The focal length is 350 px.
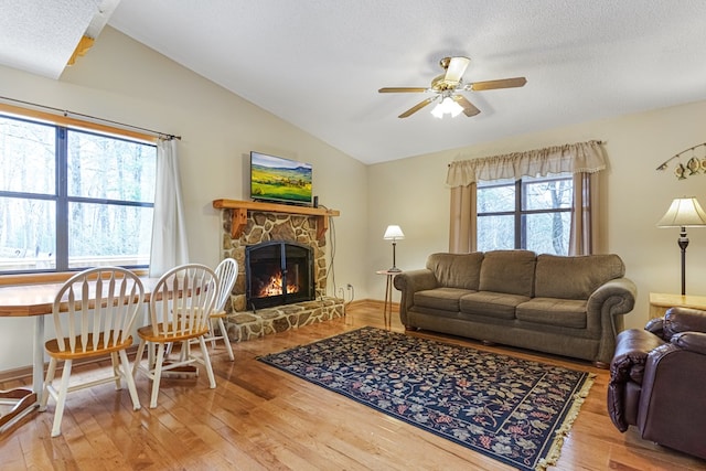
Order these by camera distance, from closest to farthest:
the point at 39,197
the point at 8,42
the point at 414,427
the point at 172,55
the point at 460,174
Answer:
1. the point at 414,427
2. the point at 8,42
3. the point at 39,197
4. the point at 172,55
5. the point at 460,174

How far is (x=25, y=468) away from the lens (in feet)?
5.54

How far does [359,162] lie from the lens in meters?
5.96

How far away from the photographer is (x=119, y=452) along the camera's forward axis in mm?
1812

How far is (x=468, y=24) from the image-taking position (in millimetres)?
2648

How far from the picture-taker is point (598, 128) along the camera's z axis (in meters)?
3.96

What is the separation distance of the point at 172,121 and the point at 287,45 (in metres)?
1.52

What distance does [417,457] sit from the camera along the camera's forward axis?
178 cm

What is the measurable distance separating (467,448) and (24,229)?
3648mm

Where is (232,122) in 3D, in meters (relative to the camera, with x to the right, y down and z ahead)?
(-1.46, -1.36, 4.27)

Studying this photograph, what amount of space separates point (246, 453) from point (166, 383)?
4.06 ft

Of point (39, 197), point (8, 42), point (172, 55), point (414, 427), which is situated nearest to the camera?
point (414, 427)

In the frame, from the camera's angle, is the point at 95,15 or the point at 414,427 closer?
the point at 414,427

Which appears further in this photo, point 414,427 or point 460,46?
point 460,46

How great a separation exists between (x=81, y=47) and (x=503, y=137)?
449 centimetres

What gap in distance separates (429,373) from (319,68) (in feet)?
9.86

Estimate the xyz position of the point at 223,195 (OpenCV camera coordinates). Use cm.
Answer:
(-153, -47, 417)

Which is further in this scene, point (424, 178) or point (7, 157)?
point (424, 178)

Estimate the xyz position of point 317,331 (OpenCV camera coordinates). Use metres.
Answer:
(-0.43, 1.14, 4.18)

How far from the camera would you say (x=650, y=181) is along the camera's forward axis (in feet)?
12.1

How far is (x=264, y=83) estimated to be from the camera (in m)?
3.96

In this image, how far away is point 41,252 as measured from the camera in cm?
298

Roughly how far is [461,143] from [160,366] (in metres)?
4.33
